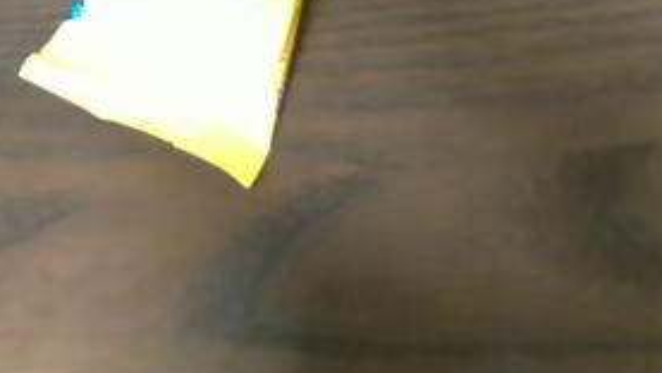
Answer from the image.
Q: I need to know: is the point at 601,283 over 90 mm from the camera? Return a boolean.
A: True
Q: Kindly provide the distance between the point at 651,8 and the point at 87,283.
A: 178 mm
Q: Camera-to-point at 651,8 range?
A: 227 mm
